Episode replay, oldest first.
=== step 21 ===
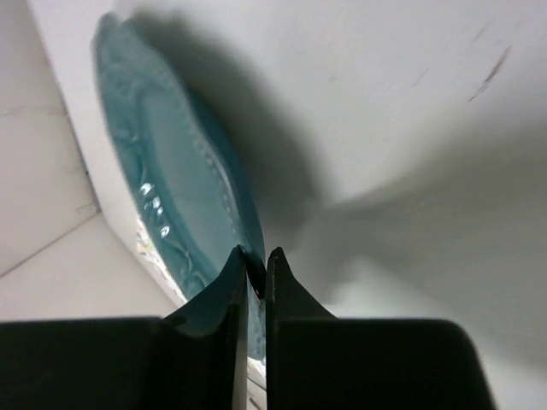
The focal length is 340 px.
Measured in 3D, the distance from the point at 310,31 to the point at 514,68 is 56 mm.
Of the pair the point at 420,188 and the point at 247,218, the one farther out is the point at 247,218.
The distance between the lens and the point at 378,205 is 128 mm.
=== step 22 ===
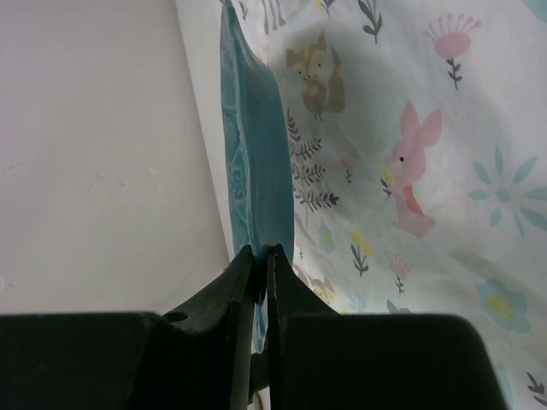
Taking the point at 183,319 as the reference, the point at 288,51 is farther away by 201 mm.
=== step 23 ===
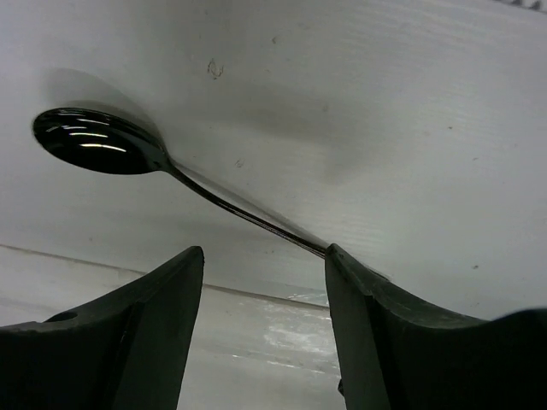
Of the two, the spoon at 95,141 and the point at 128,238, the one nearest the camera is the spoon at 95,141.
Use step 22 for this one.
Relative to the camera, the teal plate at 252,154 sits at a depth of 127 mm.
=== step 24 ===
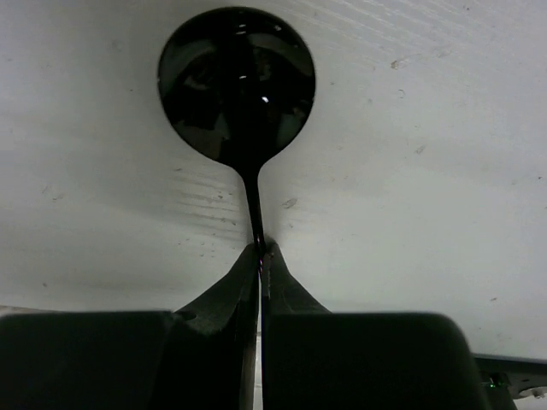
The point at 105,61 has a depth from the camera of 88 mm.
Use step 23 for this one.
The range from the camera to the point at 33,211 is 210 mm.
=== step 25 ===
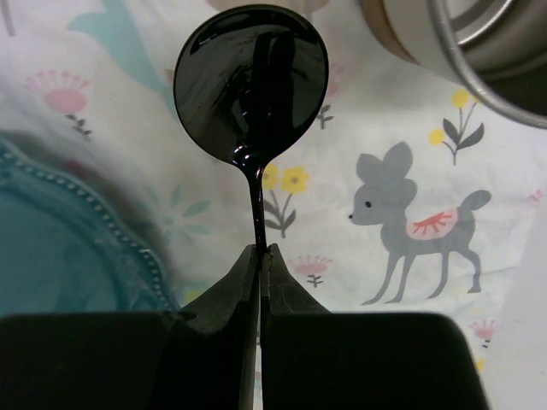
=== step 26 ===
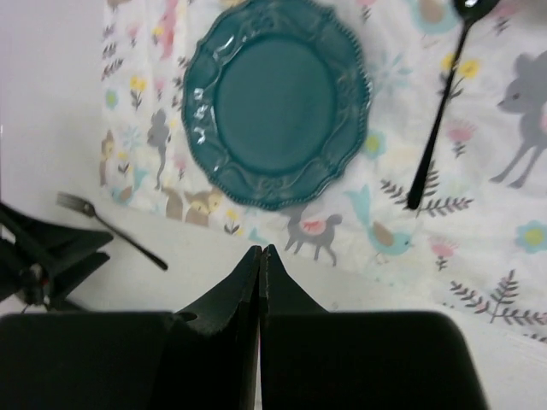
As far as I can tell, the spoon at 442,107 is 278 mm from the camera.
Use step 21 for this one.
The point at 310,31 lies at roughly 103 mm from the camera.
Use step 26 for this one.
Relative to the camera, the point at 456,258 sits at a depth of 290 mm.
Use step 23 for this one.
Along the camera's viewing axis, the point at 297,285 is 234 mm out.
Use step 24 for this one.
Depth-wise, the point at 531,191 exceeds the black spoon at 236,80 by 37 mm.
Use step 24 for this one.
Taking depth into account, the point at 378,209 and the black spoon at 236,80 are 76 mm apart.
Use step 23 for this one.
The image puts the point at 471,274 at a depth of 204 mm.
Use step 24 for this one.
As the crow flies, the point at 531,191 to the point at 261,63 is 115 mm.
